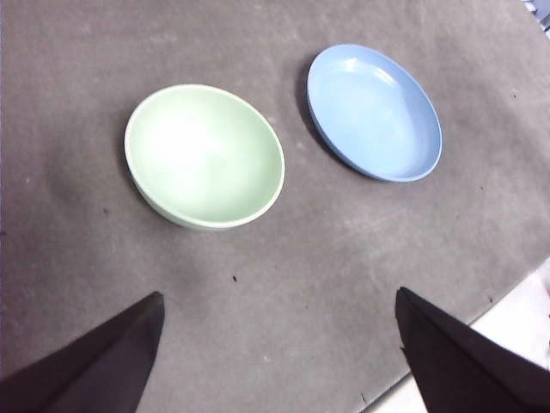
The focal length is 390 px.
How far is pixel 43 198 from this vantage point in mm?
317

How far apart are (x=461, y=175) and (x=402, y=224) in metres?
0.15

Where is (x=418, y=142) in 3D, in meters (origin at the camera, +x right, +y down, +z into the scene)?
(0.183, -0.087, 0.525)

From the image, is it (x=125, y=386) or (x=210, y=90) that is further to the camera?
(x=210, y=90)

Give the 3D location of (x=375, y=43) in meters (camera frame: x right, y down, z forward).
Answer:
(0.144, -0.248, 0.596)

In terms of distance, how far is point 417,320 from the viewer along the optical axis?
0.10 meters

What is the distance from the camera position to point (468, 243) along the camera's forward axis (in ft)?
1.64

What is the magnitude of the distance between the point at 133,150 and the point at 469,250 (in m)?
0.41

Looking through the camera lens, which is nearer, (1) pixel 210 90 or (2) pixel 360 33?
(1) pixel 210 90

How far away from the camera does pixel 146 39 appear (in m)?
0.42

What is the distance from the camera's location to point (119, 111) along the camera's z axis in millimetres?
376

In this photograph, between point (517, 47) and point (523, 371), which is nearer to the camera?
point (523, 371)

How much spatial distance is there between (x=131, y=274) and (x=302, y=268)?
15.9 cm

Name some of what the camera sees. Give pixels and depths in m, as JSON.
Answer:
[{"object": "bowl", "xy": [204, 157], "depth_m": 0.381}, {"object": "dark mat", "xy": [283, 283], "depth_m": 0.372}, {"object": "plate", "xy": [375, 113], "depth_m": 0.522}]

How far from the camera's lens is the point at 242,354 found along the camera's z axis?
1.084 feet

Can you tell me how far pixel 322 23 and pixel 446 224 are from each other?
12.90 inches

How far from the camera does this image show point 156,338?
0.385ft

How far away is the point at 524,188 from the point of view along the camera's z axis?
0.60 meters
